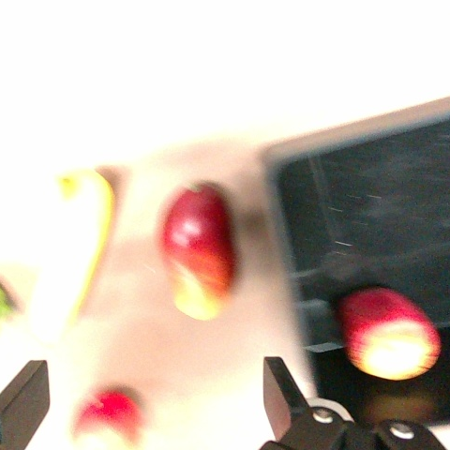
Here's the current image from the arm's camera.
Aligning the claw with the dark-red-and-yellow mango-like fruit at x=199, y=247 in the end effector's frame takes 24 mm right and 37 mm up.
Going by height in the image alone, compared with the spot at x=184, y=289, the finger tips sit lower.
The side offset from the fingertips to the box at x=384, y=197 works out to 188 mm right.
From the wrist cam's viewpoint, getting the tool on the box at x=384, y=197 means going up.
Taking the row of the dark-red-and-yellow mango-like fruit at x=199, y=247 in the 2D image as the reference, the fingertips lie below it.
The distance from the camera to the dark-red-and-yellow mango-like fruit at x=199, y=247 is 284 mm.
